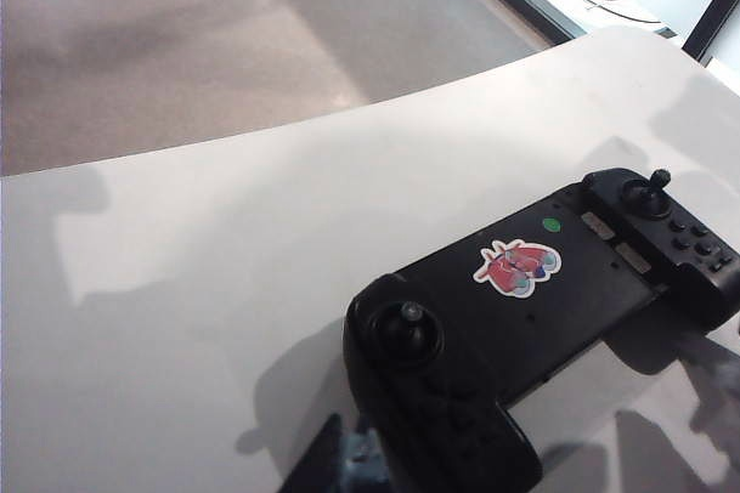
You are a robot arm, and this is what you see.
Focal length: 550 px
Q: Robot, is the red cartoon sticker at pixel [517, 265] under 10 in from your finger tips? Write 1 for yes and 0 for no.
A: 1
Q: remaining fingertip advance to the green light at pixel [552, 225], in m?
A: The green light at pixel [552, 225] is 0.202 m ahead.
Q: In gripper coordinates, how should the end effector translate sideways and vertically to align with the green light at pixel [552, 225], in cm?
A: The in-plane displacement from the gripper axis to the green light at pixel [552, 225] amounts to 9.2 cm to the right and 7.4 cm down.
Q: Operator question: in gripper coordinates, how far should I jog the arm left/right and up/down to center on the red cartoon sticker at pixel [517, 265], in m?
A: To center the red cartoon sticker at pixel [517, 265] on the tool axis, the gripper moves 0.068 m to the right and 0.082 m down.
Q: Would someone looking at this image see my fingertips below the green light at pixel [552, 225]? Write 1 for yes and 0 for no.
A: 1.
